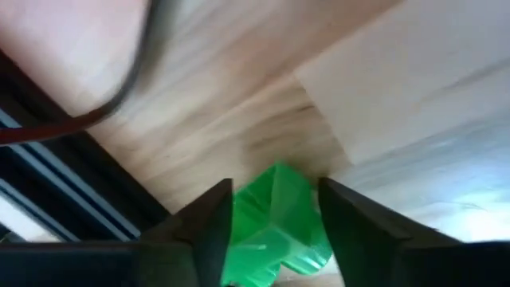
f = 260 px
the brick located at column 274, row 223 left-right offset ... 0.4 centimetres to the left
